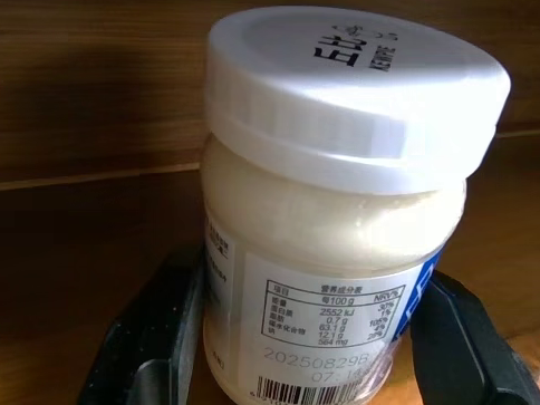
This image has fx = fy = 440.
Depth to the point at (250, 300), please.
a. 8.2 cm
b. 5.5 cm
a
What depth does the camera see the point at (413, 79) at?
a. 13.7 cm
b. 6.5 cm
b
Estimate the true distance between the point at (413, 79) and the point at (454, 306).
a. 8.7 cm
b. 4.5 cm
b
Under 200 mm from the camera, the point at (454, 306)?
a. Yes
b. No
a
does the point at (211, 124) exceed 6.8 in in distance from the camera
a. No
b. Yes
a
